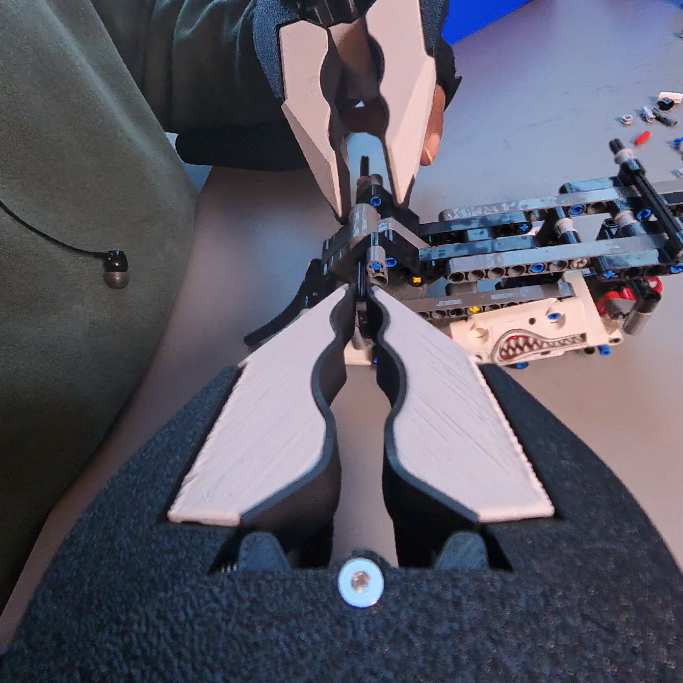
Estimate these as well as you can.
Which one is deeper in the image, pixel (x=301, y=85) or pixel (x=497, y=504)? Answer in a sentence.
I think pixel (x=301, y=85).
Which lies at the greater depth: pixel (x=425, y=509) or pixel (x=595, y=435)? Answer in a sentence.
I think pixel (x=595, y=435).
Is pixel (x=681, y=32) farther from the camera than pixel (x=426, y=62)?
yes
